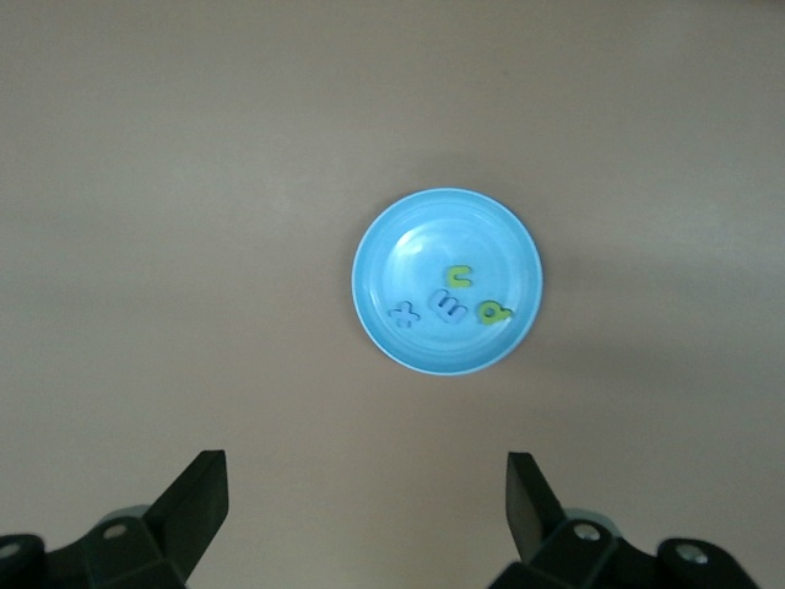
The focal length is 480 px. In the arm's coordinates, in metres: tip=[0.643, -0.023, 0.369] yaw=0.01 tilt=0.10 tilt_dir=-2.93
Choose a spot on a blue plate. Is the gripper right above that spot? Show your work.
Blue plate: pixel (448, 270)
Where the gripper would land: (419, 319)
Error right in the image: about 0.033 m
Error up in the image: about 0.054 m
Image right, in the arm's axes = (cos(yaw), sin(yaw)) = (cos(0.01), sin(0.01)) = (1.000, 0.010)
Image up, in the arm's axes = (-sin(yaw), cos(yaw)) = (-0.010, 1.000)
Move = error right * image right + error up * image up = 0.033 * (1.000, 0.010) + 0.054 * (-0.010, 1.000) = (0.032, 0.054) m
Goal = tip + move = (0.643, -0.023) + (0.032, 0.054) = (0.675, 0.031) m
Length of the move = sqrt(0.032^2 + 0.054^2) = 0.063 m
Lined up (within 0.02 m)? 0.063 >= 0.02, so no
